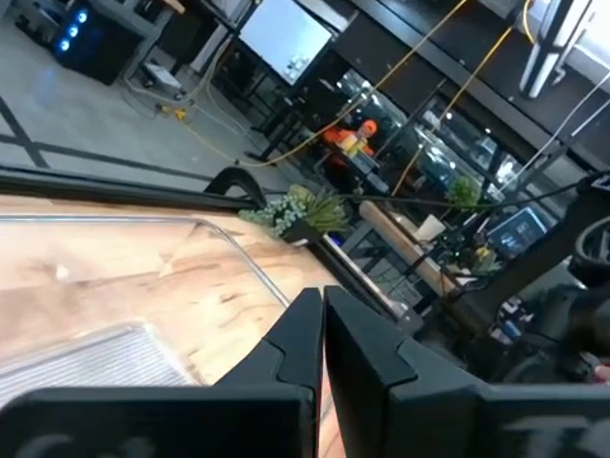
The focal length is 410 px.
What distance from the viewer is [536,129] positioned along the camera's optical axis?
3.855 metres

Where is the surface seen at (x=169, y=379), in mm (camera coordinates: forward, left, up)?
(301, 102, -113)

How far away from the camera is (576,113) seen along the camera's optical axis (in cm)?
370.4

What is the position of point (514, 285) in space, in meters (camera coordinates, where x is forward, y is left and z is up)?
(0.658, -0.326, -0.089)

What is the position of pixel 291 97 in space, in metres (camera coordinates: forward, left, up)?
(4.318, 0.149, 1.376)

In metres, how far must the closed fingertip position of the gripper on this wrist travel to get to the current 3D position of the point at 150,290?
0.295

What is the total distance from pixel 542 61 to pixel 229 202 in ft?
11.766

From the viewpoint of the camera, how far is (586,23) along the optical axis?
2864 mm

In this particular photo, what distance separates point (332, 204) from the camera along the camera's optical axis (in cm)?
71.0

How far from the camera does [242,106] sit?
466.5cm

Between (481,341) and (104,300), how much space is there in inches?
24.33

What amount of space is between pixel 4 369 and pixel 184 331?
0.151 meters

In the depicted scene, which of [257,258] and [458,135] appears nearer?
[257,258]

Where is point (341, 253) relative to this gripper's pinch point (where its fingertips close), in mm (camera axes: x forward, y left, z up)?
(754, -69, -31)

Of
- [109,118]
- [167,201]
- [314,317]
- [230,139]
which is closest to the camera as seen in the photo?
[314,317]

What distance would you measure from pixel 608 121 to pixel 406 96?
1.714 metres

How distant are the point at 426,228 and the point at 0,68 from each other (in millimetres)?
2687

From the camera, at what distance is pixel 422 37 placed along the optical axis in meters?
4.081

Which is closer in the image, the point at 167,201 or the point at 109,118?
the point at 167,201

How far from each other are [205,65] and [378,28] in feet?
6.180

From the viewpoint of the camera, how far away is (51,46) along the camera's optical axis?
2856 mm

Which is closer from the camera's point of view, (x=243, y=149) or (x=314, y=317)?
(x=314, y=317)

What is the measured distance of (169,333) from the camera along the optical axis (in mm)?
338

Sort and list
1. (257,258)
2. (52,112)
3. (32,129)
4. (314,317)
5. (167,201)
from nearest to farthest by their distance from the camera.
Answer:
1. (314,317)
2. (167,201)
3. (257,258)
4. (32,129)
5. (52,112)

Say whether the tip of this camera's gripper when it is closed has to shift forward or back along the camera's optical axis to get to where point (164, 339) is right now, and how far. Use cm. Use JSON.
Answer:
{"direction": "forward", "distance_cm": 22.1}

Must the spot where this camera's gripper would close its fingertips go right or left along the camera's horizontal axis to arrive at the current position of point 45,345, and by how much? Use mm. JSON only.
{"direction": "left", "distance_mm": 169}

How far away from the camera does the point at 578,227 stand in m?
0.584
